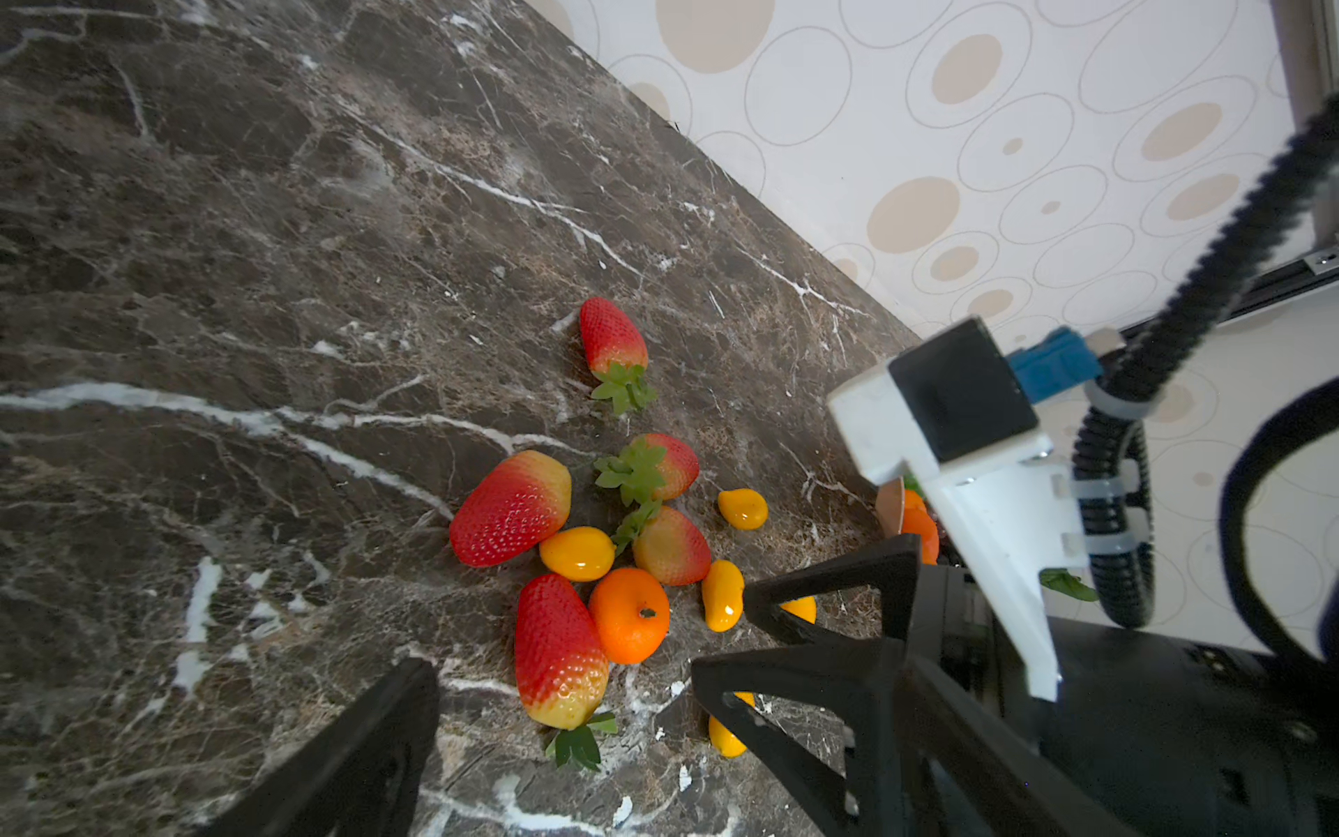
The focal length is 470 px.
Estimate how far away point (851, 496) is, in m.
0.450
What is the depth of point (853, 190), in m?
0.560
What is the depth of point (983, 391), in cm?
12.4
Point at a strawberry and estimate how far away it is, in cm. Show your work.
Position in the image: (518, 507)
Endpoints: (488, 474), (533, 546)
Size in the image = sqrt((533 - 488)^2 + (546 - 474)^2) = 85 px
Physical size ≈ 3.8 cm
Depth = focal length * physical size / size in the image = 470 * 3.8 / 85 = 21.0 cm
